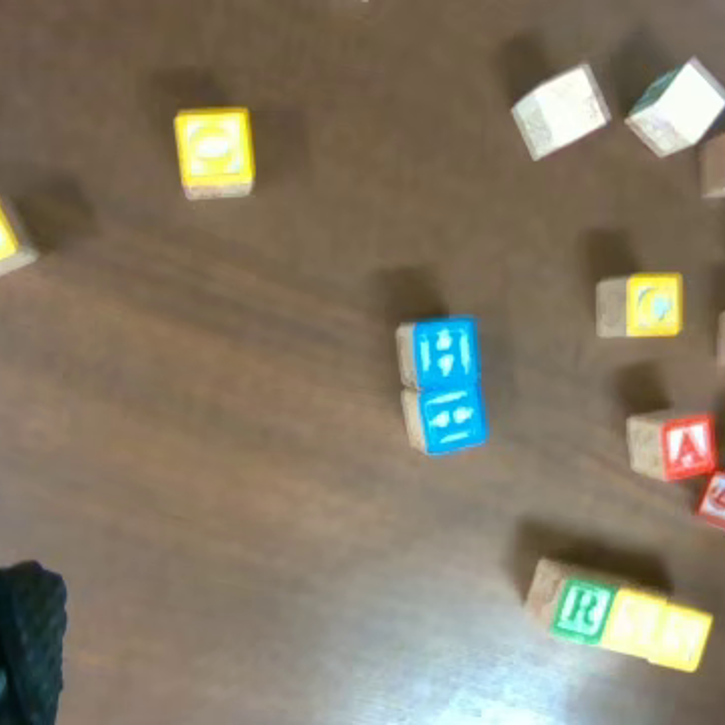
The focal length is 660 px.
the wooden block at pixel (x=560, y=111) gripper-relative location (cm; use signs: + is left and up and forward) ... (-8.5, +4.3, +26.9)
